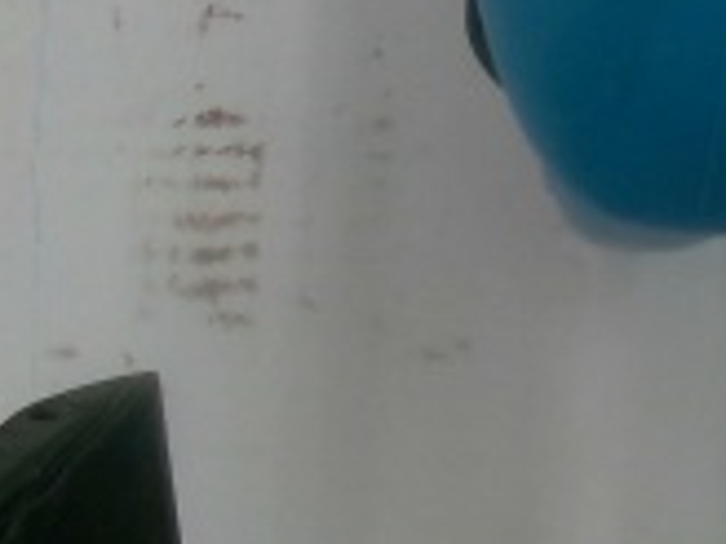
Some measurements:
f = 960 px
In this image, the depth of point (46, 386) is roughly 0.344m.
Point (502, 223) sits 0.310m from the camera.
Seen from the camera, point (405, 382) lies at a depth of 0.316m.
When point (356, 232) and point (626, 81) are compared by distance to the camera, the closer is point (626, 81).
